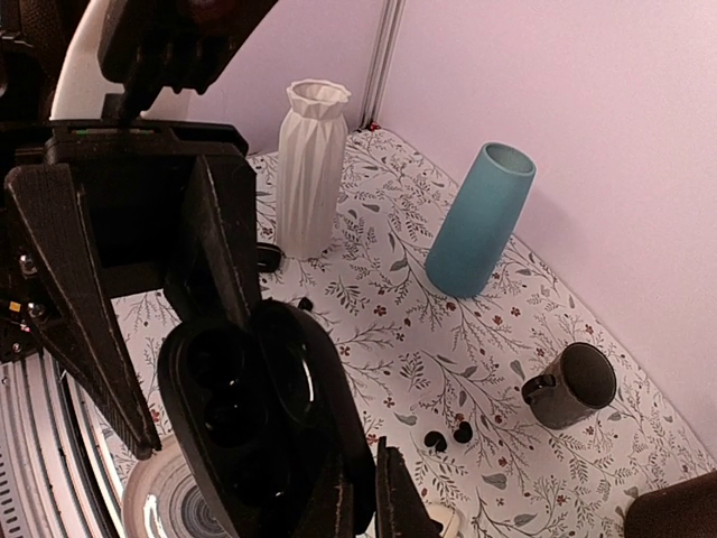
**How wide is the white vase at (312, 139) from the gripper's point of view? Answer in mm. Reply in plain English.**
The white vase at (312, 139) has a width of 75 mm.

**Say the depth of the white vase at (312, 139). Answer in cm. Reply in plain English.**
Along the camera's viewing axis, the white vase at (312, 139) is 40 cm out.

